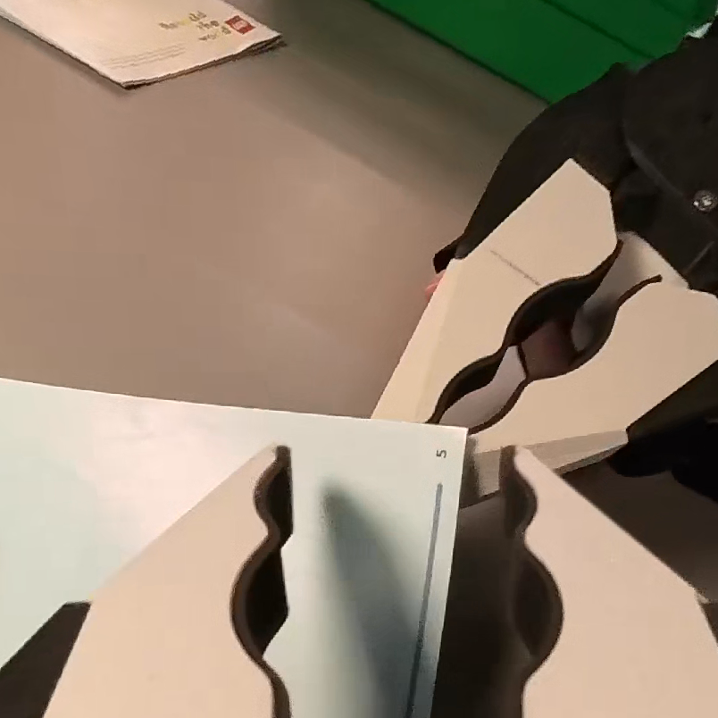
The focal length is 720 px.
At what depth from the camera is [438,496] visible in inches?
6.32

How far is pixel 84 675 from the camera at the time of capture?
0.078m

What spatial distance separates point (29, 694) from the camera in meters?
0.076

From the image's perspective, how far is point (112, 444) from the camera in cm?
20.2

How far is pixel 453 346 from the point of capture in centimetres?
17.1

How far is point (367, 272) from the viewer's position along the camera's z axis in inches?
12.15

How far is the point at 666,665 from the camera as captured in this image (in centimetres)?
7.6

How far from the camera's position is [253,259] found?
29.3cm

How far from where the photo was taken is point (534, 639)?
0.099 metres
